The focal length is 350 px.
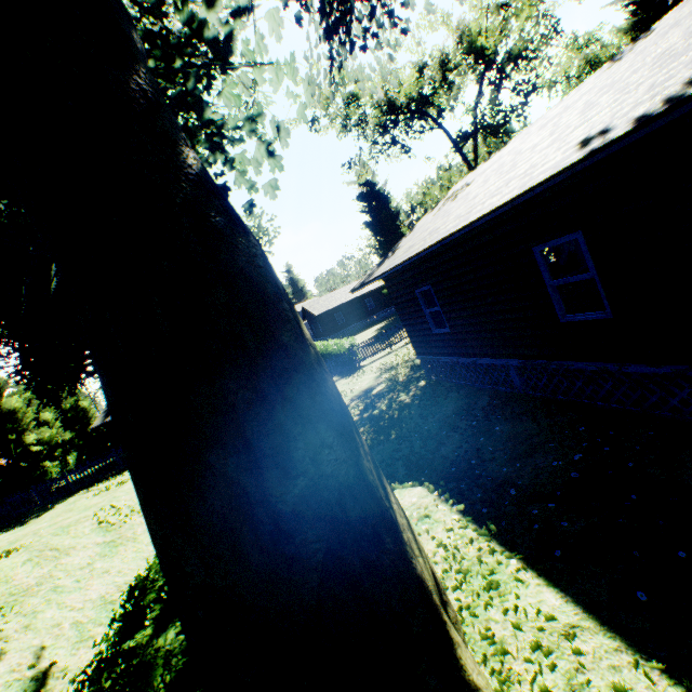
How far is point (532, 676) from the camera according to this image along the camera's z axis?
9.77 feet

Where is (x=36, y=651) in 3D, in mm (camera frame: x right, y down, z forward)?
(-5634, 5556, 6293)

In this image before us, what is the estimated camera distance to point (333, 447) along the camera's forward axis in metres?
2.31

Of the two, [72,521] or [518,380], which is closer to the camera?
[518,380]

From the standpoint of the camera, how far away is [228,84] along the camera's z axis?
848 cm

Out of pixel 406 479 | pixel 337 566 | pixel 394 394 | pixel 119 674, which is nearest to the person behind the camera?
pixel 337 566

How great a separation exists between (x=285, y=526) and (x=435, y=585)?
68.9 inches

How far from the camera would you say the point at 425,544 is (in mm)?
4996

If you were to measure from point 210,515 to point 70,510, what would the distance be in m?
13.5

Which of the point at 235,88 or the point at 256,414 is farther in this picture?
the point at 235,88

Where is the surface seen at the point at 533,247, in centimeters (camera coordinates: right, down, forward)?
(365, -192, 673)

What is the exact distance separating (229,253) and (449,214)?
26.1ft

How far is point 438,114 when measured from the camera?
88.7 ft

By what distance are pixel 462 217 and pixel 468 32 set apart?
25879 millimetres

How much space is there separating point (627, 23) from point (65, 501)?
3946 centimetres

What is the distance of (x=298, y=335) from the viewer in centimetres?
258

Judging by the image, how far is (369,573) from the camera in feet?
6.90

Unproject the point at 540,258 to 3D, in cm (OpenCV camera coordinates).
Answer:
(376, -169, 671)

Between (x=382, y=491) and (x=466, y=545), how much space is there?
8.93 ft

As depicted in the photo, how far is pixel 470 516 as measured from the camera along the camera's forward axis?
5.04 m

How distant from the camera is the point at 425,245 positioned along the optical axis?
7793mm

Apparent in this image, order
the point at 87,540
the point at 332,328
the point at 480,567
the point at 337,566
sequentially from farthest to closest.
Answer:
the point at 332,328 → the point at 87,540 → the point at 480,567 → the point at 337,566

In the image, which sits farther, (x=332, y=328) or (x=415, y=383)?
(x=332, y=328)
